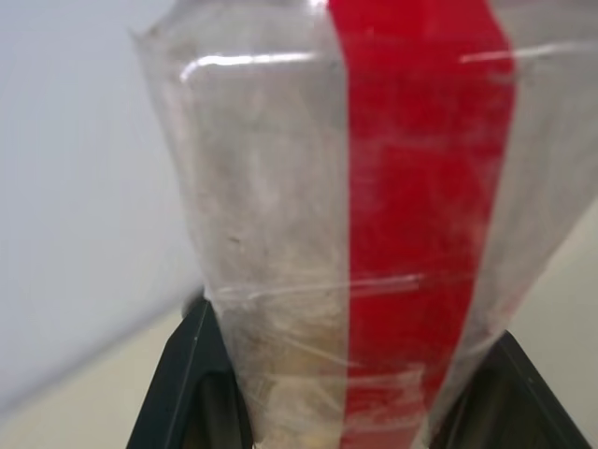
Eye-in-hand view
Input: Depth of the spot at [204, 340] from the viewer, in cm? Round it. Just the number.
Output: 7
Input: quick q: the spot at [259, 383] under 4 cm from the cam?
Output: no
Input: distance from camera to the spot at [207, 357], in cm? Round it. Just the number.
Output: 6
Input: Give me the direct distance from the spot at [259, 383] to the spot at [207, 357]. [cm] Round it. Just the number.
Output: 1
